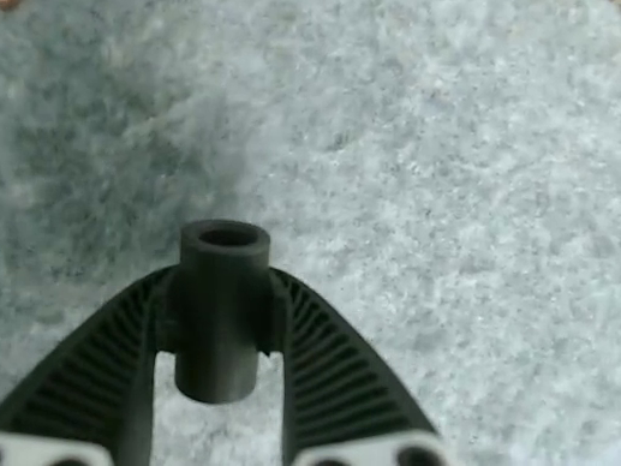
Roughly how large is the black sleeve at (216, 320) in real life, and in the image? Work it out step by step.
True size ≈ 3.8 cm
Edge pixels: (209, 220), (223, 402)
Size in the image = √((223 - 209)² + (402 - 220)²) = 183 px
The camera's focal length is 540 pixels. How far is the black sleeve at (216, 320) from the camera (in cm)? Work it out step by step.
Depth = focal length × true size / size in the image = 540 × 3.8 / 183 = 11.2 cm
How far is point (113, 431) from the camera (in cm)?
7.9
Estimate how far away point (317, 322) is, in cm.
10.6
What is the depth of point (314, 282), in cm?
15.8
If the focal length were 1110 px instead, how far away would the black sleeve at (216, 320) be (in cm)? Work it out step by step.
Depth = focal length × true size / size in the image = 1110 × 3.8 / 183 = 23.0 cm
